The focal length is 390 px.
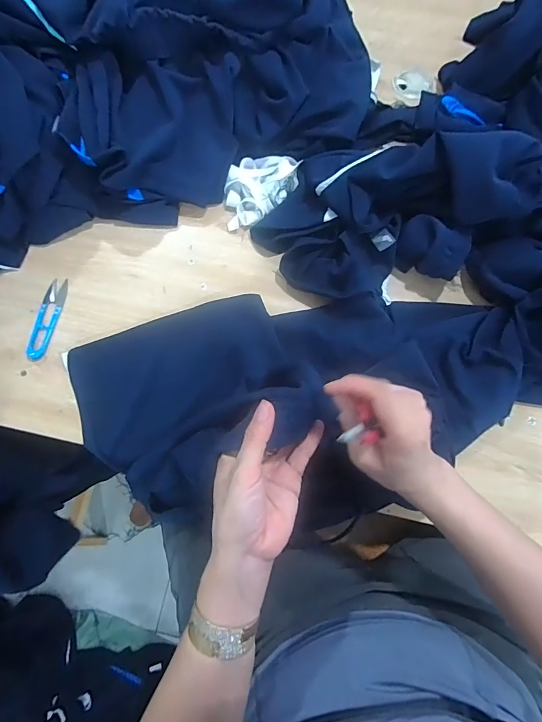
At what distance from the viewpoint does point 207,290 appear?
55.3 centimetres

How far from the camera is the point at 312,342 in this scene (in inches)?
20.06

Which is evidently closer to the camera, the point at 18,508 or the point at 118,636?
the point at 18,508

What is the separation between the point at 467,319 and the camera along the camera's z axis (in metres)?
0.511

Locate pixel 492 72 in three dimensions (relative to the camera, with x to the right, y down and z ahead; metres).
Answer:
(0.323, -0.421, 0.562)

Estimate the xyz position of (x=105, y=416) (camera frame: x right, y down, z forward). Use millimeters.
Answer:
(-208, 69, 485)

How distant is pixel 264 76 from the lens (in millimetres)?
518

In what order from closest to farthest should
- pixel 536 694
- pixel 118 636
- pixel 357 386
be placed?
pixel 357 386 < pixel 536 694 < pixel 118 636

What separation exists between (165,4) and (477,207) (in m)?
0.464

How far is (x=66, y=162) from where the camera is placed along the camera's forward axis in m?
0.532

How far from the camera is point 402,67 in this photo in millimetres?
667

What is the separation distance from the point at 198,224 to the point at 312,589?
1.679 feet

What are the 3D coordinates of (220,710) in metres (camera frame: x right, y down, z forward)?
(-0.037, 0.254, 0.280)

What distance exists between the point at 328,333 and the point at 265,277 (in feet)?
0.420

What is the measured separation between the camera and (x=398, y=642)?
0.360 m

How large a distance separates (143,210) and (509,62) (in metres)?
0.561

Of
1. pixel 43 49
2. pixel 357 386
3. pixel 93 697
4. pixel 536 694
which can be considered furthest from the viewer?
pixel 93 697

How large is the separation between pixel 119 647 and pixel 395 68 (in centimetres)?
147.0

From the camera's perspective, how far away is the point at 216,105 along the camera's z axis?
1.759 ft

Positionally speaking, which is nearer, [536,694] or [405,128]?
[536,694]

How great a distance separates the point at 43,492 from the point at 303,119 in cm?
65.6

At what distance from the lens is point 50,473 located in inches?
22.93
